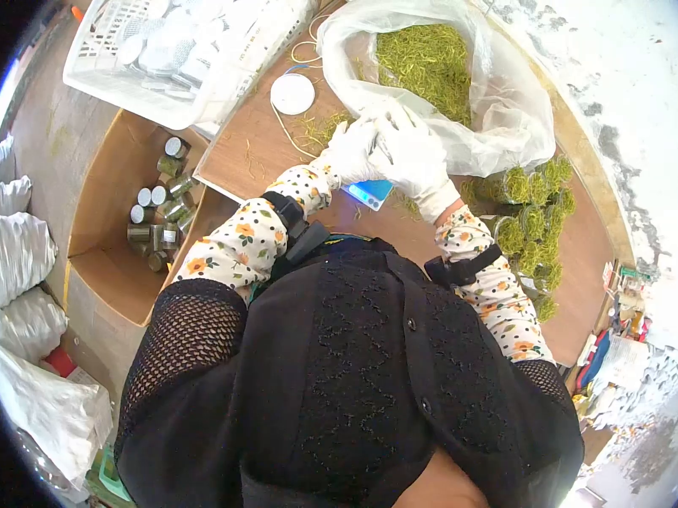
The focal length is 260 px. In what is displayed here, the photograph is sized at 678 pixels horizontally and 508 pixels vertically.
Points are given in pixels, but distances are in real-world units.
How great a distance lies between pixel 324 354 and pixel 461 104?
25.39 inches

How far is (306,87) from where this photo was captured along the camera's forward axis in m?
0.438

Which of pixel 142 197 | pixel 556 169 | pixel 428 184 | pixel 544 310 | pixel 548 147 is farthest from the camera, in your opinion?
pixel 142 197

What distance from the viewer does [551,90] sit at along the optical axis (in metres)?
0.469

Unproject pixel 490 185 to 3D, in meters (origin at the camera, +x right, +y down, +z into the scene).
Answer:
(0.341, -0.156, 0.504)

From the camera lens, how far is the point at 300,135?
0.474m

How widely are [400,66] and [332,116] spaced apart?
204 mm

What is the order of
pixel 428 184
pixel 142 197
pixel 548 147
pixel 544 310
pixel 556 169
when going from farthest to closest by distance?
pixel 142 197, pixel 544 310, pixel 556 169, pixel 548 147, pixel 428 184

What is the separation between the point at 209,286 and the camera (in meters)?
0.203

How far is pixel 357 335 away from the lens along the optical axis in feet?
0.574

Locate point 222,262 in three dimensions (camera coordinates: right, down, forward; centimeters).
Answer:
(-12.1, 0.9, 25.2)

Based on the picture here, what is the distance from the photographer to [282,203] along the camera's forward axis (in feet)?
1.061

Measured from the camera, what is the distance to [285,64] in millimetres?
441

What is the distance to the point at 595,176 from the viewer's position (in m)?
0.609

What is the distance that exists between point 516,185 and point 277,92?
0.527 metres

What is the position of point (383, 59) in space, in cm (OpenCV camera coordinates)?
(8.9, -44.4, 46.8)

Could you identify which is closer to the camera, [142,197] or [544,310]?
[544,310]

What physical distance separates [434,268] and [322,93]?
0.413 metres

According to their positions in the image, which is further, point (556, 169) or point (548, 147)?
point (556, 169)

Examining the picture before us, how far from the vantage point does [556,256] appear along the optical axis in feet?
1.604

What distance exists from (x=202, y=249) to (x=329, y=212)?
1.019ft

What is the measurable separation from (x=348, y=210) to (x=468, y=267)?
0.882 ft

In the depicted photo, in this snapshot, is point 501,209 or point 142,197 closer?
point 501,209
